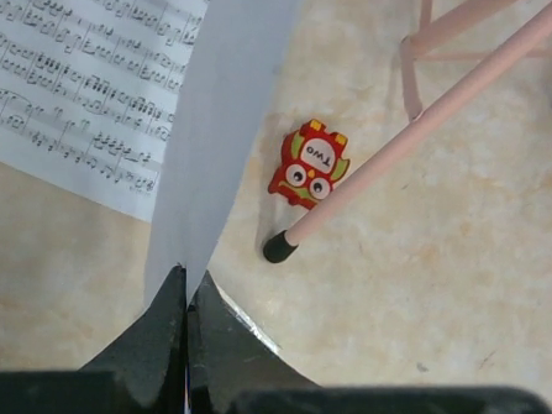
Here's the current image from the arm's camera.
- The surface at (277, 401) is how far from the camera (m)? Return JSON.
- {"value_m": 0.036}
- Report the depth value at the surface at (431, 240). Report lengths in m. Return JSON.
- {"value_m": 0.503}
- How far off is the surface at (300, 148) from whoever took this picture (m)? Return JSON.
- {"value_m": 0.441}
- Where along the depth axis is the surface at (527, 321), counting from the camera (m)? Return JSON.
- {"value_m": 0.536}
